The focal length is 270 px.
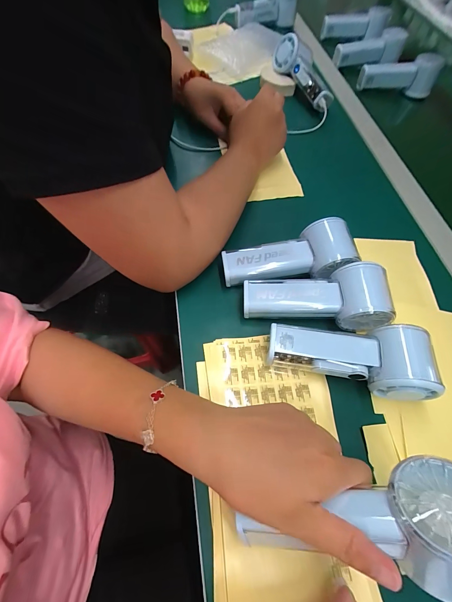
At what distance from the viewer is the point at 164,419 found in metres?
0.19

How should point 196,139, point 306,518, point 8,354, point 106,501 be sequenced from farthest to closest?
point 196,139 > point 106,501 > point 8,354 > point 306,518

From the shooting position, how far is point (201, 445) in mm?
175

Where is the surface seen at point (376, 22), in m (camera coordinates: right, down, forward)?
(0.347, -0.641, 0.630)

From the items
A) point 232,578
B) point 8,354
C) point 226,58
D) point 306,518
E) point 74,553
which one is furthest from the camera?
point 226,58

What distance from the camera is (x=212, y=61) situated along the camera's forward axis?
0.54m

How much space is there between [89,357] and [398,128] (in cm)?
75.5

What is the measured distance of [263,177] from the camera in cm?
40.8

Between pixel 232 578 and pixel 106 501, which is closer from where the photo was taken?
pixel 232 578

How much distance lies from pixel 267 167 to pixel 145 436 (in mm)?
391

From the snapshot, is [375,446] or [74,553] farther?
[74,553]

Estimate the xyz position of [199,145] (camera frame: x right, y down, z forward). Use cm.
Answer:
(-4.3, -25.3, 44.4)

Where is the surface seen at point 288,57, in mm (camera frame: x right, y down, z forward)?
(112, -442, 495)

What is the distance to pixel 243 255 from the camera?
313 mm

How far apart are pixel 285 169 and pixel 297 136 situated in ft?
0.35

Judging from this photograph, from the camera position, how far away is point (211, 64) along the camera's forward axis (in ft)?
1.77

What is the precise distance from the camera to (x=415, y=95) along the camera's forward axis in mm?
558

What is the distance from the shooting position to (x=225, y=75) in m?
0.56

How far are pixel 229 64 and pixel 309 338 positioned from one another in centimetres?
57.8

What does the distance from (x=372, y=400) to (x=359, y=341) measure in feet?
0.21

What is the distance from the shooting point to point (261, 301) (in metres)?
0.29

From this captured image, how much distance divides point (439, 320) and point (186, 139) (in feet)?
1.45
